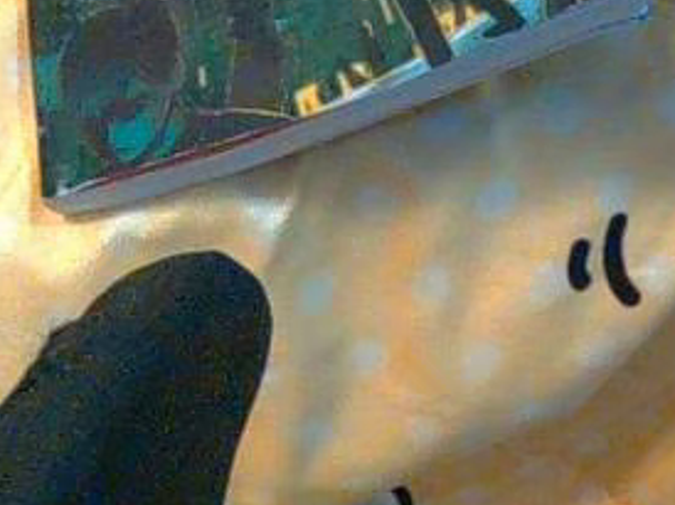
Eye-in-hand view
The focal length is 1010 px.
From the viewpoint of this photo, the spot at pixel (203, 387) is 8.7 cm away.
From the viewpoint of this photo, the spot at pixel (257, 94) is 22.4 cm away.
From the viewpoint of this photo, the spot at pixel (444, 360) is 26.5 cm away.
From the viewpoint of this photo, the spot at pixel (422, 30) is 20.7 cm away.
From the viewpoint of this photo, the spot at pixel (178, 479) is 8.1 cm away.
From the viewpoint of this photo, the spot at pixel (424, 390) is 26.9 cm away.
